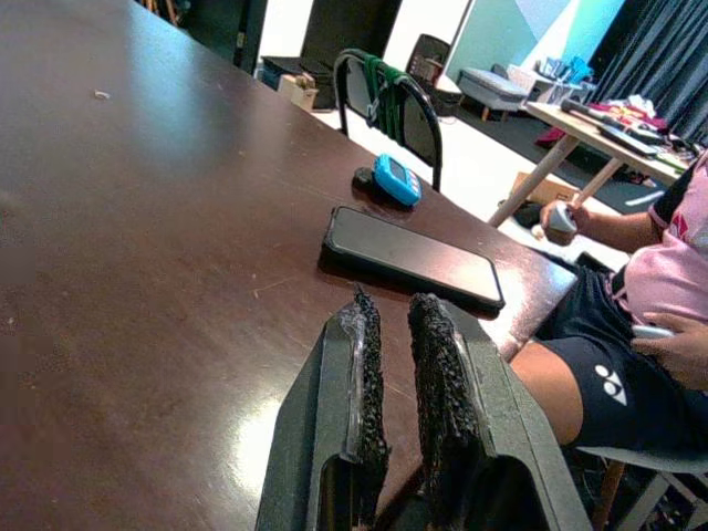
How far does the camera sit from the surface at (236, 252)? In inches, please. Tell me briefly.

It's 12.9 inches away.

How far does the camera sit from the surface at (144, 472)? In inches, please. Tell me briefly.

It's 7.3 inches away.

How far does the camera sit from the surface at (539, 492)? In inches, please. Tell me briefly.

It's 2.5 inches away.

